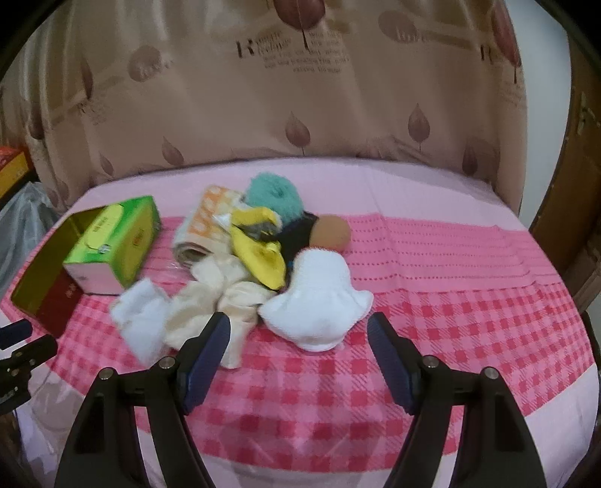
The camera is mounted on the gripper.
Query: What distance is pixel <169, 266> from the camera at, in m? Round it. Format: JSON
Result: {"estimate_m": 0.24}
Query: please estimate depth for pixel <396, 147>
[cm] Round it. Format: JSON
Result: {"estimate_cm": 40}
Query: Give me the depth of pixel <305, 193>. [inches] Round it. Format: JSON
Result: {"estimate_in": 14}
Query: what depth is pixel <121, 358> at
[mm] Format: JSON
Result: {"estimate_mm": 158}
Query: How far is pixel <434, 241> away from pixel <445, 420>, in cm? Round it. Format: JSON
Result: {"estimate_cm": 25}
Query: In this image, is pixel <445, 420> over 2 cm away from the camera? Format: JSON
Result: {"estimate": true}
